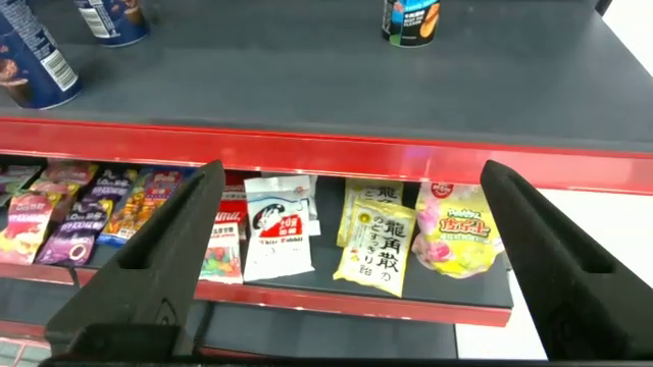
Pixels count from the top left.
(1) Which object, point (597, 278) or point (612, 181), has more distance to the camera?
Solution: point (612, 181)
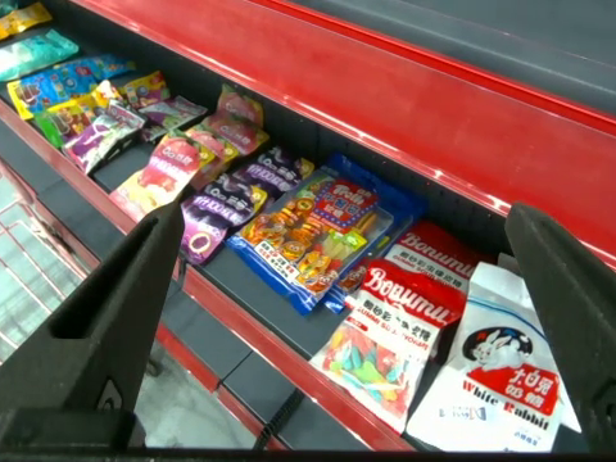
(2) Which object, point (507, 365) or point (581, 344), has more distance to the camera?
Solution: point (507, 365)
